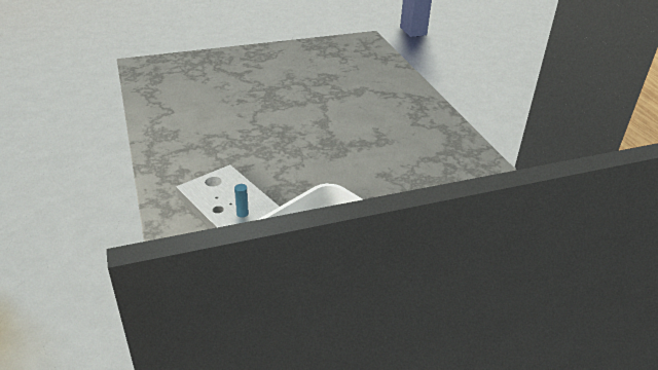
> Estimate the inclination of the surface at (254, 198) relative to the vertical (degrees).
90
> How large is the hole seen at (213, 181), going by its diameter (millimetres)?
31
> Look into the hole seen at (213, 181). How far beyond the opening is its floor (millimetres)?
11
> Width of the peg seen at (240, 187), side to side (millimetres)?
21
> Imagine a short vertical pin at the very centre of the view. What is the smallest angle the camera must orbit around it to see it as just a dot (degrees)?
53
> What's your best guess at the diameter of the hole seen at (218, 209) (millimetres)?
21
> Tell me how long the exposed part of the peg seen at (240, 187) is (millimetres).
57
